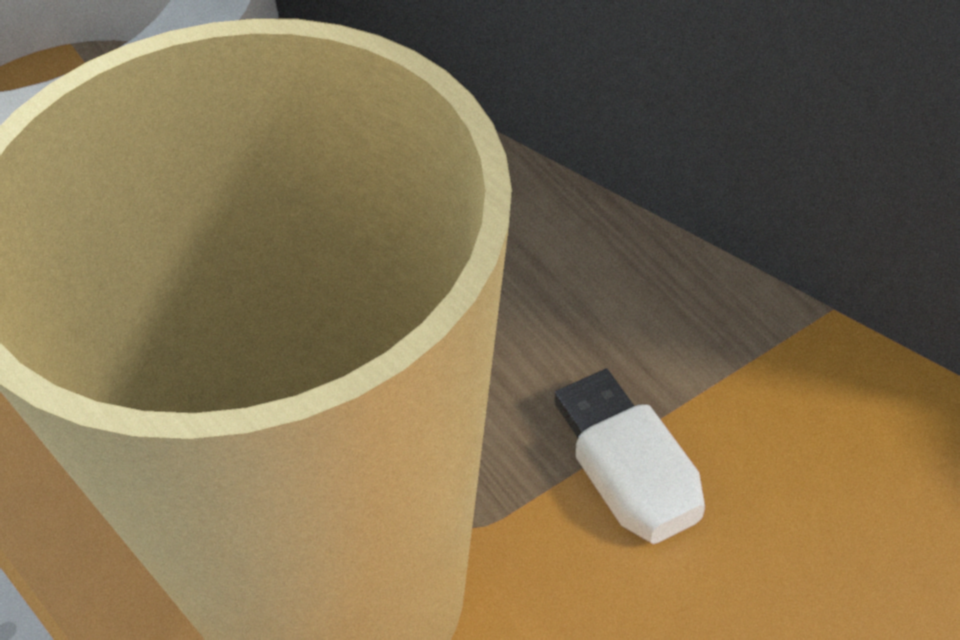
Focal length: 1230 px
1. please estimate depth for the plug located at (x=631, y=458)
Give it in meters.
0.226 m
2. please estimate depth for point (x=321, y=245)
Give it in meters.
0.188 m
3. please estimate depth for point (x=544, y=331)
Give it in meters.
0.257 m
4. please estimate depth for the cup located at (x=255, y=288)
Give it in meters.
0.193 m
